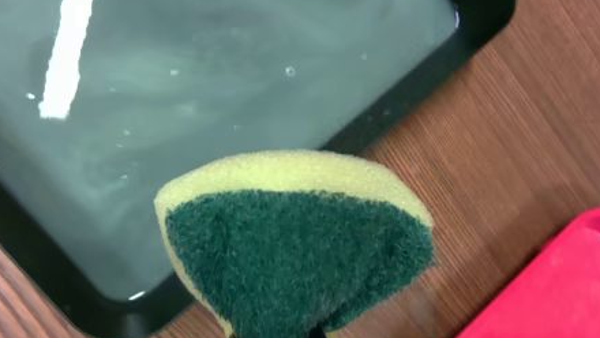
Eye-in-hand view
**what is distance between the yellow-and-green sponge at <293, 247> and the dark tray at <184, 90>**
15.9 centimeters

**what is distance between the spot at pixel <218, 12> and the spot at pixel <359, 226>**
17.9 centimeters

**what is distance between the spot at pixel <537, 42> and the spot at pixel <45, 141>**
29.9 centimeters

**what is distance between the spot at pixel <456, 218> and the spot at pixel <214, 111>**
15.6 centimeters

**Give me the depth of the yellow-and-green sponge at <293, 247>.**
7.6 centimeters

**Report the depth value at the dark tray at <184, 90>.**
21.5 centimeters

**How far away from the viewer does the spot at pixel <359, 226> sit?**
7.8 centimeters

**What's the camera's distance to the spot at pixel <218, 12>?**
22.4 centimeters

